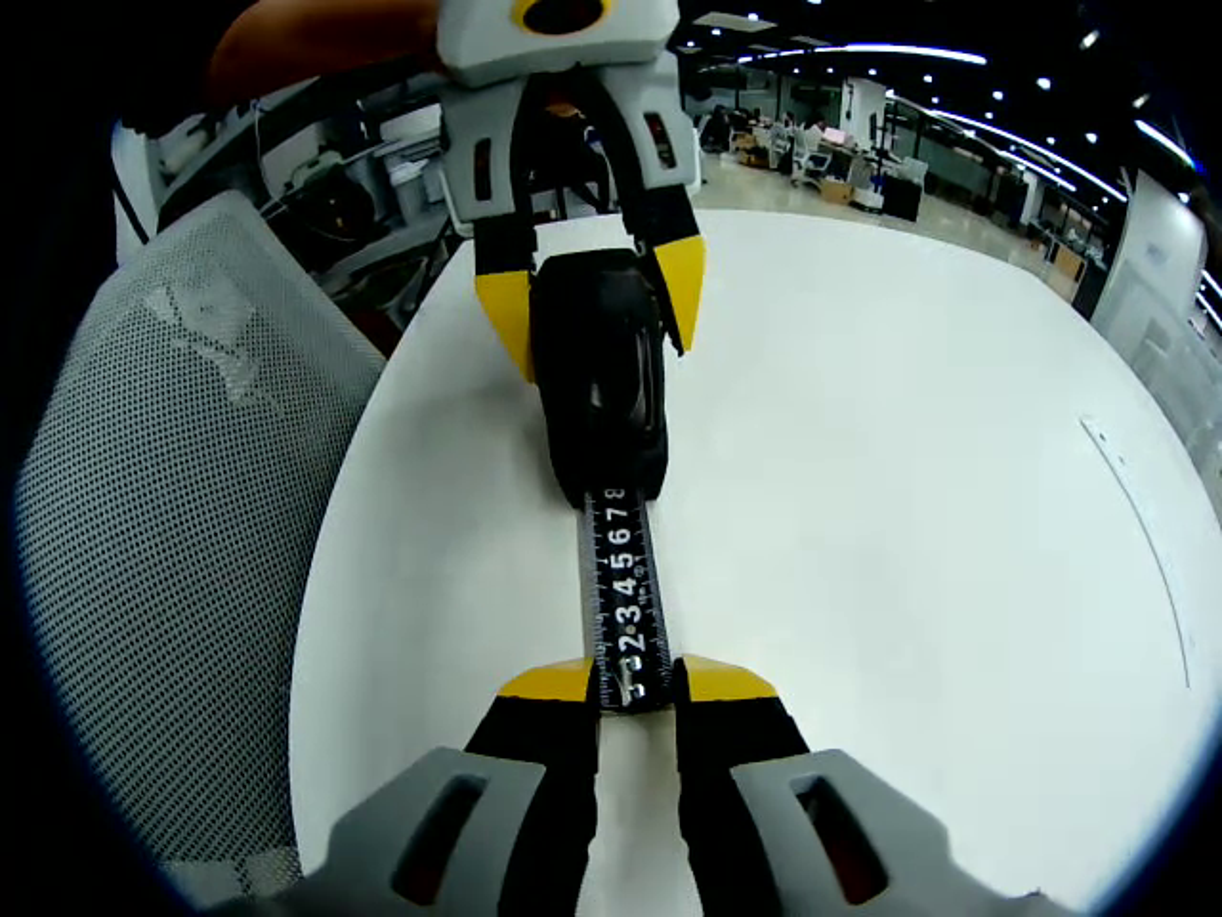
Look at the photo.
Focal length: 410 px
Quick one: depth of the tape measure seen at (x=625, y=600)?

~12.8 centimeters

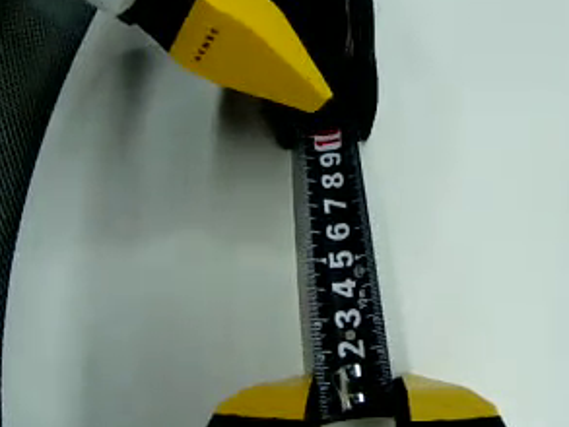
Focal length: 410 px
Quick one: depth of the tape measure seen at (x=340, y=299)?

~12.4 centimeters

